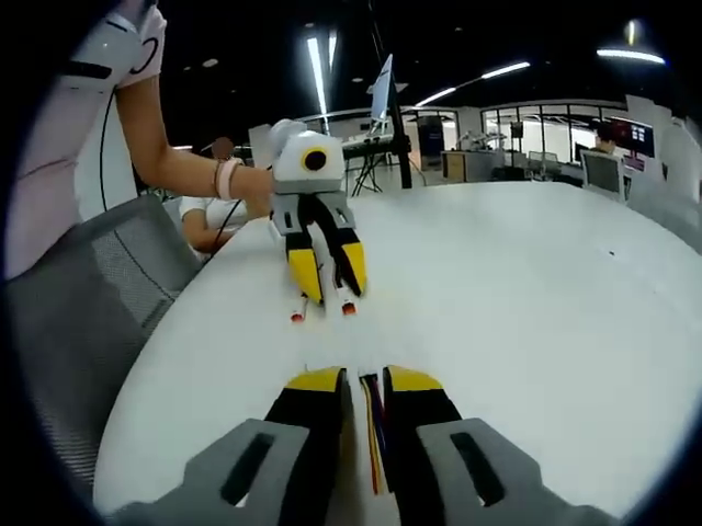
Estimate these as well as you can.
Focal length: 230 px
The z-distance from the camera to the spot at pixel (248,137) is 485.7 cm.
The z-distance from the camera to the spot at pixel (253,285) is 25.1 cm.
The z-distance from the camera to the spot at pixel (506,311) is 15.3 cm.
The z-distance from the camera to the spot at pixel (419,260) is 24.8 cm.
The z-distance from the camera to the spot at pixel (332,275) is 24.1 cm.
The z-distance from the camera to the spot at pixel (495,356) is 12.1 cm.
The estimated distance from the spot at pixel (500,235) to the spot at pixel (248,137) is 645.2 cm.
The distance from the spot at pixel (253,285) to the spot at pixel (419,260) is 19.2 cm.
